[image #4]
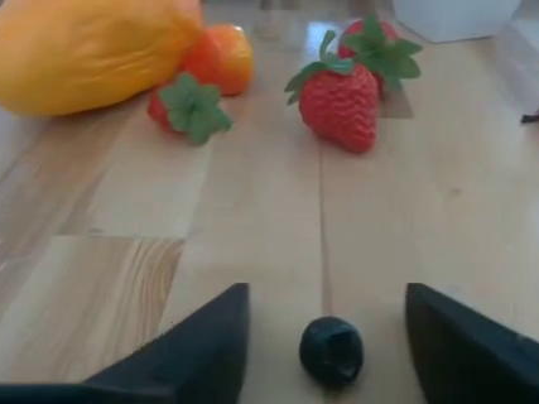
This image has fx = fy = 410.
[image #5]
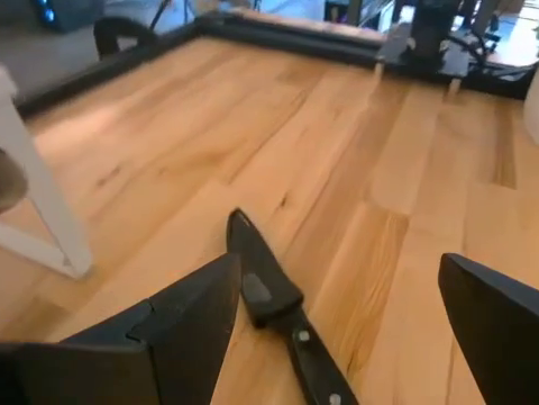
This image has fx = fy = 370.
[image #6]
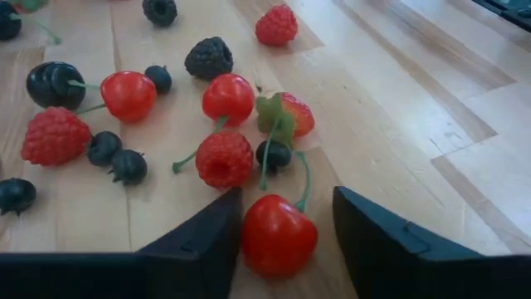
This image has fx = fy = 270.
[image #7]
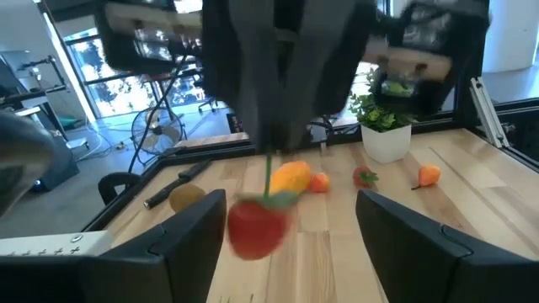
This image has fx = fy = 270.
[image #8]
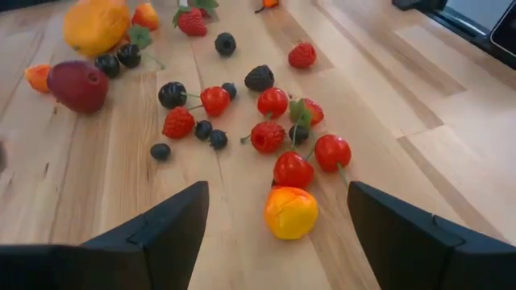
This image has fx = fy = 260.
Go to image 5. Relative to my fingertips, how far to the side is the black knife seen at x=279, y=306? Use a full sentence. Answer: To be in line with the black knife seen at x=279, y=306, the fingertips should slide 1.2 inches to the left.
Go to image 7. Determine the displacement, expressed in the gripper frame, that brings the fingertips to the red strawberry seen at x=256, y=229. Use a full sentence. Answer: I can touch the red strawberry seen at x=256, y=229 with my fingertips by moving 0.6 inches to the left, 0.2 inches down and 0.4 inches back.
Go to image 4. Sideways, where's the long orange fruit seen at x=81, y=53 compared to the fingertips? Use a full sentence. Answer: The side-to-side move that centers the gripper on the long orange fruit seen at x=81, y=53 is 3.8 inches to the left.
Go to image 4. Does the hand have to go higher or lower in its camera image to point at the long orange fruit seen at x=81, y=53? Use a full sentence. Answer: Going by the hand-eye camera, the hand must shift toward the long orange fruit seen at x=81, y=53 up.
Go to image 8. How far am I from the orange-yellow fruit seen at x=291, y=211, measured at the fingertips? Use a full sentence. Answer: The distance from the fingertips to the orange-yellow fruit seen at x=291, y=211 is 1.4 inches.
